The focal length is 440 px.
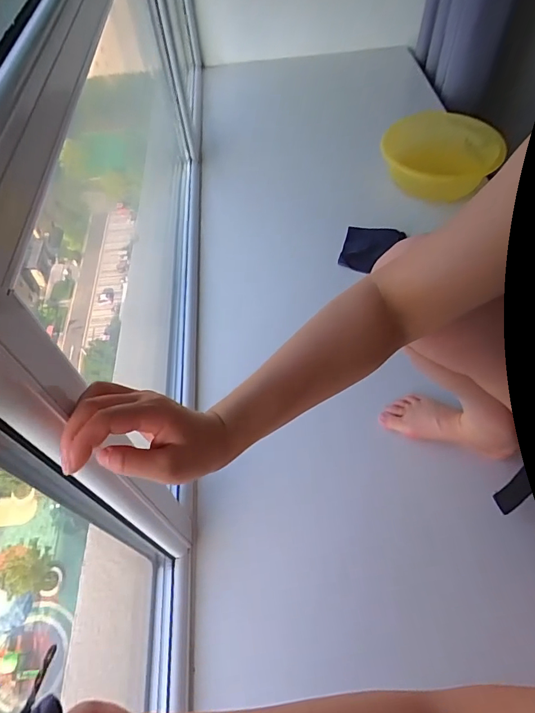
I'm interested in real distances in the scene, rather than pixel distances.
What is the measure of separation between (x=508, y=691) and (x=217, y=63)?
1.881 m

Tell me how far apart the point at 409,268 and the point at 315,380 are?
13.1 cm

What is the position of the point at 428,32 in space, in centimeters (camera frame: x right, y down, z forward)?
(52.5, -105.6, 142.5)

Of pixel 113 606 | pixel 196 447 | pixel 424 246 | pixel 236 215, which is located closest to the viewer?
pixel 196 447

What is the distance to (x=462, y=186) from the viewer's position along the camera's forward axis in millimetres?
1064

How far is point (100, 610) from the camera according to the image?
0.654 meters

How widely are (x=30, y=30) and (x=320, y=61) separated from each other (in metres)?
1.666

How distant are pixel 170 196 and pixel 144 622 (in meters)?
1.083

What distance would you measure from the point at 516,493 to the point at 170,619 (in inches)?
21.42

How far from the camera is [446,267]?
1.247 feet

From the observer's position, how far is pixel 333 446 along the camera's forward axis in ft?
2.938

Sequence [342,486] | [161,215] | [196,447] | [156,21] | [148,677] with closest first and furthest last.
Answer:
[196,447], [148,677], [342,486], [156,21], [161,215]

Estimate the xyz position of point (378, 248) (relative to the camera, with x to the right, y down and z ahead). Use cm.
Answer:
(25.7, -25.0, 100.7)

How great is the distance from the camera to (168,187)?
4.138ft

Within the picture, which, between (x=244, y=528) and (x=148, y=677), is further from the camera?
(x=244, y=528)

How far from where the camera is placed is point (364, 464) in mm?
890

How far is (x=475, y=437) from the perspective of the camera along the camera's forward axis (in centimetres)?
70.6

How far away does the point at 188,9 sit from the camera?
1.252 meters

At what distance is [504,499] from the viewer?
65.4cm

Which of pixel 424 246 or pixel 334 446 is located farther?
pixel 334 446

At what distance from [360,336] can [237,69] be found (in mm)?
1682

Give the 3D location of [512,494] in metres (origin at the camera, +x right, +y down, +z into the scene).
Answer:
(0.357, 0.201, 0.637)

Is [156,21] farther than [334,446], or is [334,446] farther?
[156,21]
